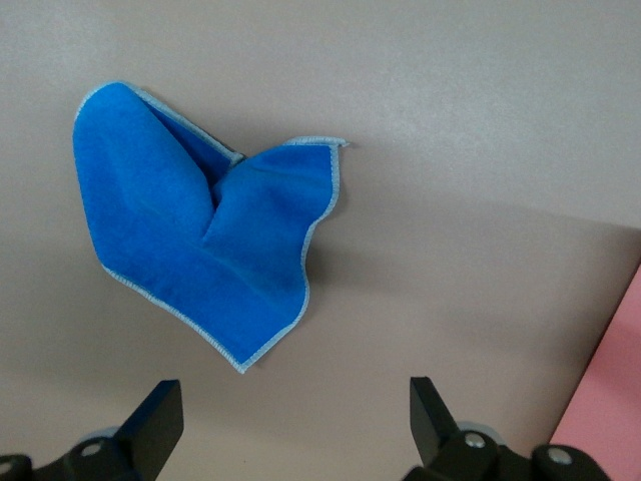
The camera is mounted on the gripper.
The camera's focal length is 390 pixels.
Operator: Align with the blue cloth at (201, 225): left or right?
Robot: That's left.
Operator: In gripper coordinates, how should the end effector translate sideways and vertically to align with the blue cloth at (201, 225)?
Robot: It's 2.6 inches left and 2.4 inches up in the gripper's frame.
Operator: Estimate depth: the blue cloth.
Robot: 9.7 inches or so.
